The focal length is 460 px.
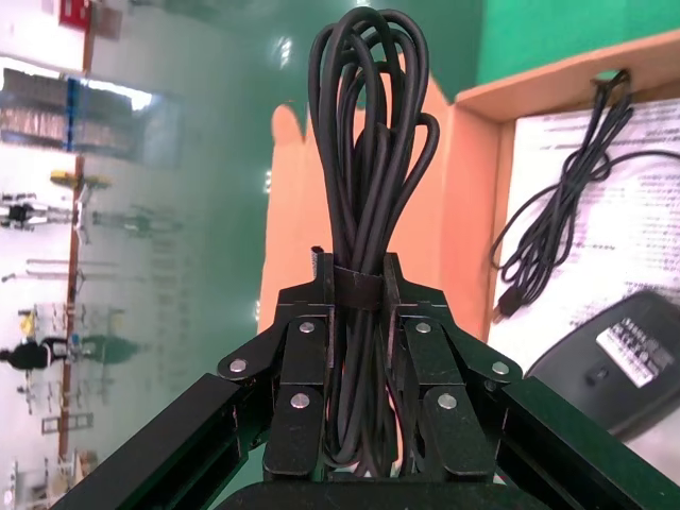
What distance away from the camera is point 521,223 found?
30.3 centimetres

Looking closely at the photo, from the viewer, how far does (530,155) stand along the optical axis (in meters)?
0.300

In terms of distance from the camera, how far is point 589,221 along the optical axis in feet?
0.883

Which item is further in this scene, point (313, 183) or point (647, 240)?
point (313, 183)

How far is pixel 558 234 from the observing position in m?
0.276

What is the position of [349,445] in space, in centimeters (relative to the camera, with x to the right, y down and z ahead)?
(0.3, 6.5, 15.7)

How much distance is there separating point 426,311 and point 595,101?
0.197m

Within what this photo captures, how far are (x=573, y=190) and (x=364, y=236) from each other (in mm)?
173

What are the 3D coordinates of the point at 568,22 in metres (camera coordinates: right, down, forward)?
(0.139, -0.141, 0.282)

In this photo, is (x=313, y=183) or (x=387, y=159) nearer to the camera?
(x=387, y=159)

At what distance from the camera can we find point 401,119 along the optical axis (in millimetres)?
150

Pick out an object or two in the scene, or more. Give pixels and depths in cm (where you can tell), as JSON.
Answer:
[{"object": "cable", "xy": [373, 139]}, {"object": "mouse", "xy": [625, 362], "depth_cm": 24.5}]

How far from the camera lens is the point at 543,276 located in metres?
0.286

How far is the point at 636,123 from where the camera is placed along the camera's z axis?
24.9 cm

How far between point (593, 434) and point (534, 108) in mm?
249

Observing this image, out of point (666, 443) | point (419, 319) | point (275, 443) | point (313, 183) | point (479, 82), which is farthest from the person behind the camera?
point (313, 183)

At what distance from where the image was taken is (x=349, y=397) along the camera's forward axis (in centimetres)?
15.7

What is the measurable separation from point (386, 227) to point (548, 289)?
0.179 m
